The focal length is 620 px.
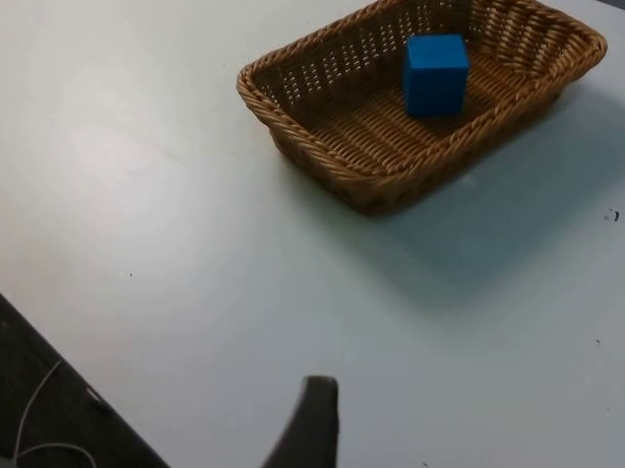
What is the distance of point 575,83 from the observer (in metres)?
0.623

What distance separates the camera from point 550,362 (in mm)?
424

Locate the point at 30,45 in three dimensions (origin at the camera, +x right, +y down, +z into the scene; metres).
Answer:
(-0.313, -0.210, 0.703)

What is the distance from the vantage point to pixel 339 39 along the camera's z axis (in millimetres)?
587

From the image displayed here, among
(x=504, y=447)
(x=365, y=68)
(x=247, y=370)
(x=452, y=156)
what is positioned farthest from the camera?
(x=365, y=68)

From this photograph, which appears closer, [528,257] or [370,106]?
[528,257]

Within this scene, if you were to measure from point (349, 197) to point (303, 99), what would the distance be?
12.6 centimetres

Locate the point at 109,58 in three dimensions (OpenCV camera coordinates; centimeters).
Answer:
(-21.9, -19.0, 68.0)

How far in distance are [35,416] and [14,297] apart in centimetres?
86.4

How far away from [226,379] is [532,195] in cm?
29.7

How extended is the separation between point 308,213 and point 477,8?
0.970 ft

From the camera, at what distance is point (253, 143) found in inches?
22.93

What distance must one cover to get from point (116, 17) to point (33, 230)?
1.071ft

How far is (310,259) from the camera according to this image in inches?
19.30

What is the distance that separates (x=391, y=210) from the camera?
0.521m

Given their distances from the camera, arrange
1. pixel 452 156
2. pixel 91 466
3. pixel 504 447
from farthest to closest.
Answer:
pixel 91 466, pixel 452 156, pixel 504 447

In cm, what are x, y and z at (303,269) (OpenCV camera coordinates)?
(-0.7, 2.8, 48.4)

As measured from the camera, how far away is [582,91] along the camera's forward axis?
24.19 inches

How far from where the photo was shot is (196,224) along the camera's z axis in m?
0.518

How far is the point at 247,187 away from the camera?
545 mm

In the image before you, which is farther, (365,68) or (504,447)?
(365,68)

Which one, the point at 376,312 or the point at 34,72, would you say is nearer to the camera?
the point at 376,312

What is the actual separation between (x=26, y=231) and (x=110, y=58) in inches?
9.78
